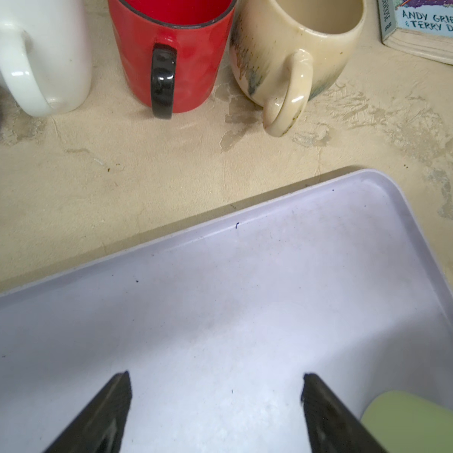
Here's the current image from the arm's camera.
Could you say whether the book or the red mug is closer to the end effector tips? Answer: the red mug
